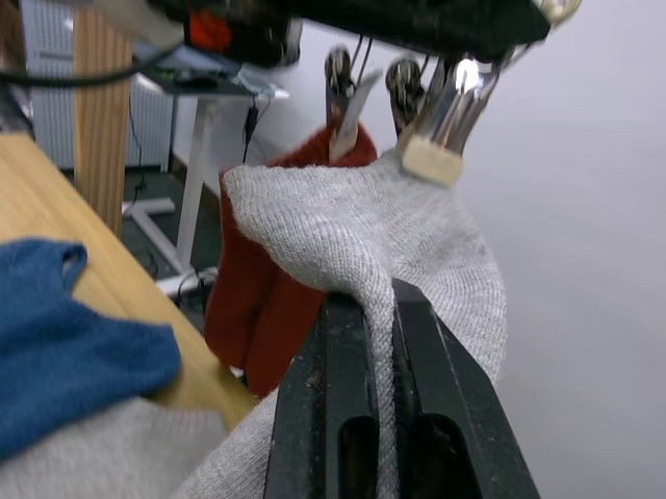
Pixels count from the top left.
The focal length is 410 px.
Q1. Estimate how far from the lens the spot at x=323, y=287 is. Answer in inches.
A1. Around 3.3 in.

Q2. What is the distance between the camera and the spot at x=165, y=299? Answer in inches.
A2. Around 12.8 in.

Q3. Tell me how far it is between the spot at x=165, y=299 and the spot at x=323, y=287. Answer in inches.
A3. Around 11.0 in.

